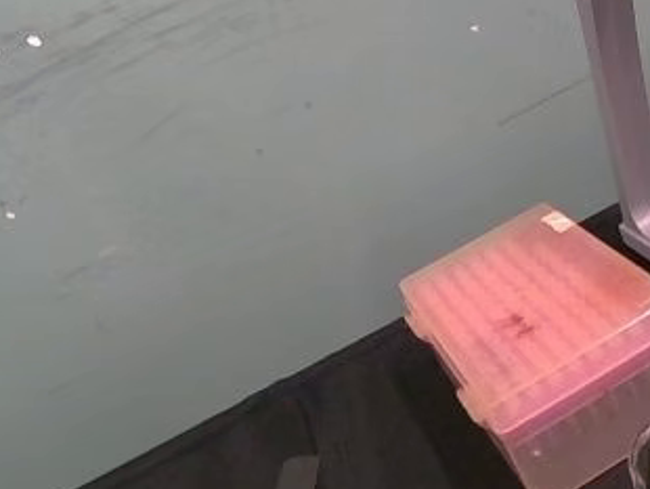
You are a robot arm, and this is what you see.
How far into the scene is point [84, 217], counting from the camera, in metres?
0.671 metres

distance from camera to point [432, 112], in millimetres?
686 millimetres

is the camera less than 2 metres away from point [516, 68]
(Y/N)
Y

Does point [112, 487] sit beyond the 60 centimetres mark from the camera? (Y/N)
N

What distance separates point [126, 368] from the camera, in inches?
28.5 inches

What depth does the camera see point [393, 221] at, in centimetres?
71.7 centimetres

